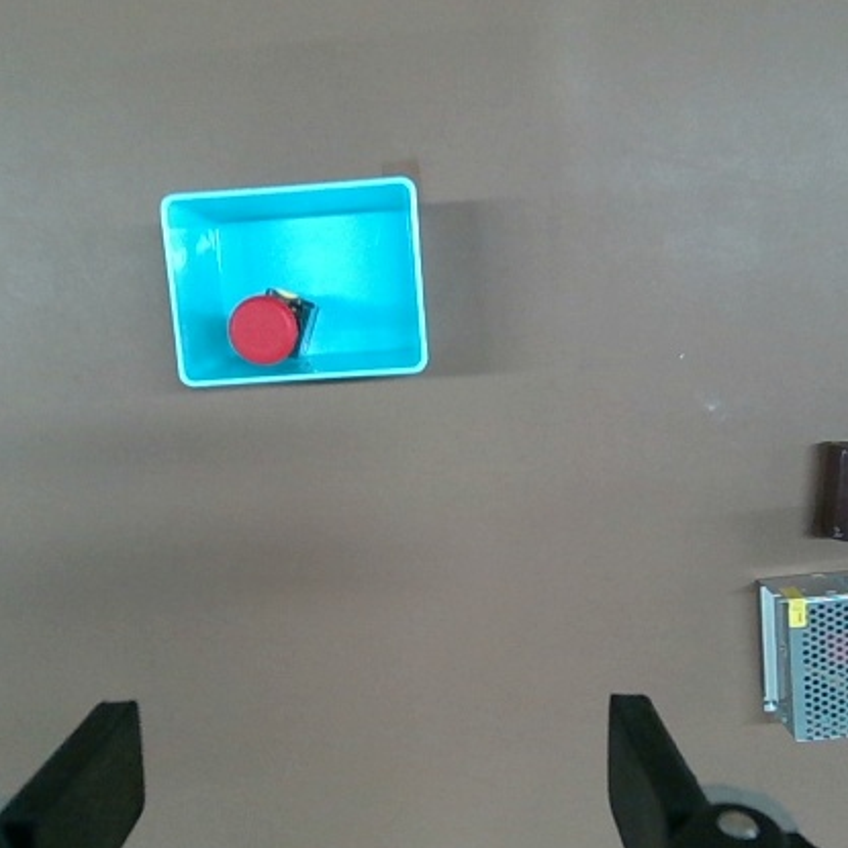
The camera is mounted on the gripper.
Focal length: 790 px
1. What distance is the red button at (262,327) from the camera at? Measure in centimetres.
44.0 cm
2. width check, the red button at (262,327) vs 2 cm: is it wider
yes
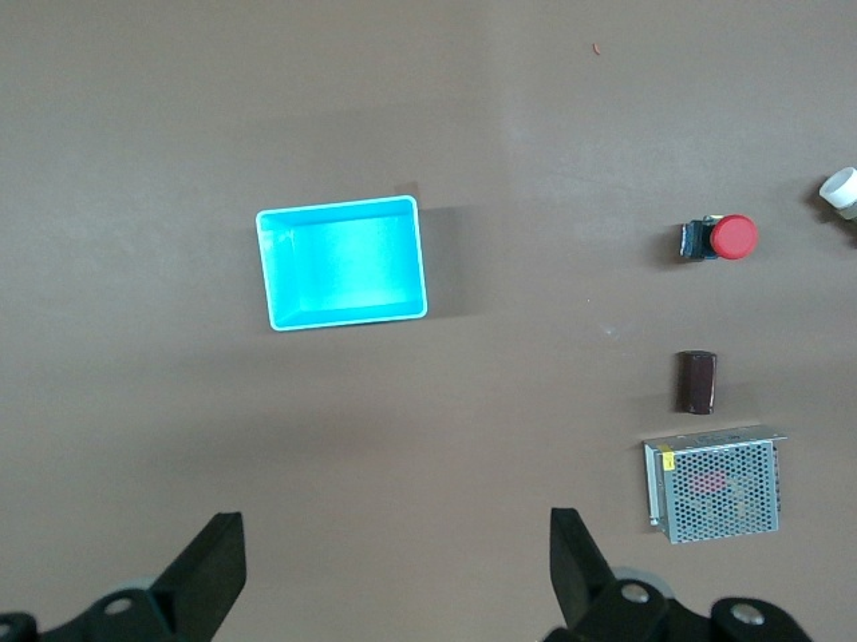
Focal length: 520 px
3. What distance is the red button at (733,234) from the camera at? Measure in centimetres.
44.3 cm
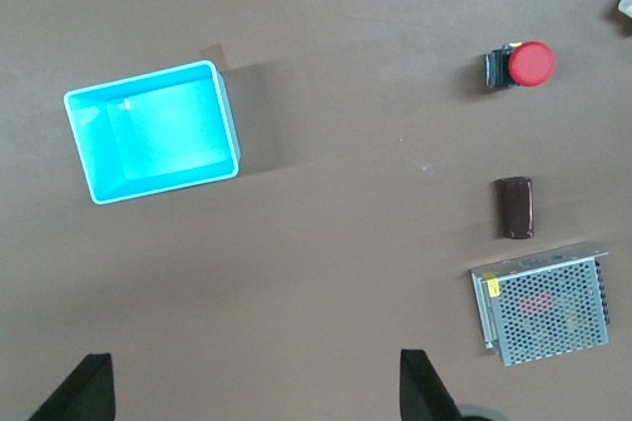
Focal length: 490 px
4. What distance is the red button at (532,62) from the camera at? Measure in centimetres.
41.5 cm
